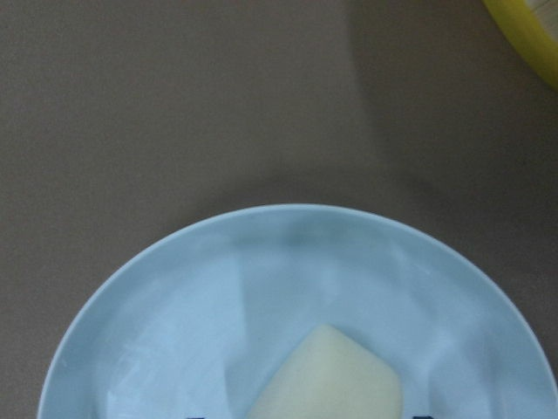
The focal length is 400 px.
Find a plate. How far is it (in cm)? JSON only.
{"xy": [185, 333], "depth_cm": 15.4}
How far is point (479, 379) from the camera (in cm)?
15.0
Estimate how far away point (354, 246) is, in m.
0.147
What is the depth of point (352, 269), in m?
0.151
